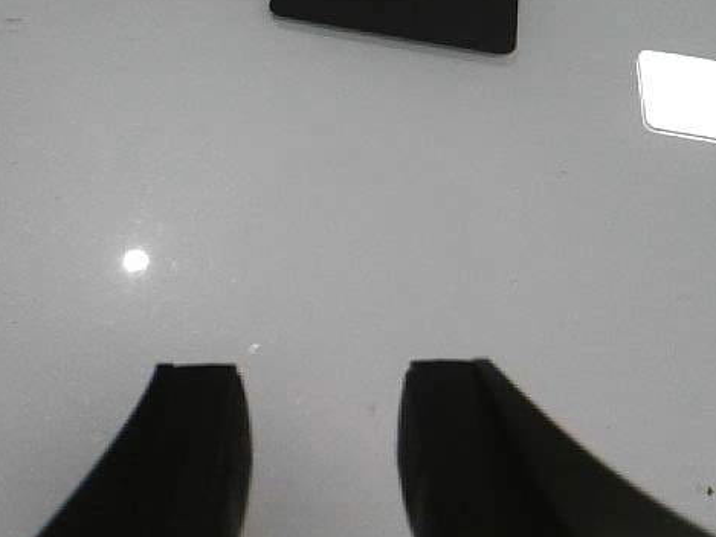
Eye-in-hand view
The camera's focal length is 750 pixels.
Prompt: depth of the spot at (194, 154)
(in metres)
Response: That's 0.417 m.

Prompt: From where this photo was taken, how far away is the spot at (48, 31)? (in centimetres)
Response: It's about 45.5 cm away.

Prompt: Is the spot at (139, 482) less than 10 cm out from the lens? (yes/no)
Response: Yes.

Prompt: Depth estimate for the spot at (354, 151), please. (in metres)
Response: It's about 0.432 m away.

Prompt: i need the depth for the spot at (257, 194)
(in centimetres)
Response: About 40.7 cm from the camera.

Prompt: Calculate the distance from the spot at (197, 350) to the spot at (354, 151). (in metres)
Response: The distance is about 0.151 m.

